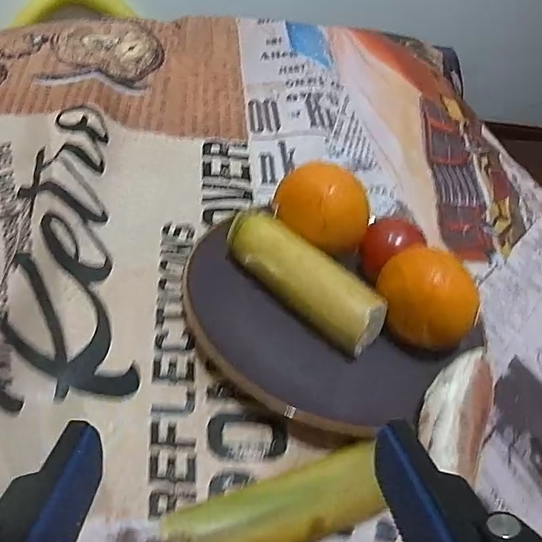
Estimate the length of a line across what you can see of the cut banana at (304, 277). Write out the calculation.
True span ≈ 3.9 cm
Opposite edges: (283, 304), (325, 253)
Apparent span = √((325 − 283)² + (304 − 253)²) = 66 px
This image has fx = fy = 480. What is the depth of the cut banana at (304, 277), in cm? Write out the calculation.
Distance from the camera = focal length × true span / apparent span = 480 × 3.9 / 66 = 28.4 cm
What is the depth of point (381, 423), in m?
0.226
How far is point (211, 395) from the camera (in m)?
0.252
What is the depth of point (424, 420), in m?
0.216
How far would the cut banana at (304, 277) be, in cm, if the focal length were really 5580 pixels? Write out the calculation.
Distance from the camera = focal length × true span / apparent span = 5580 × 3.9 / 66 = 329.7 cm
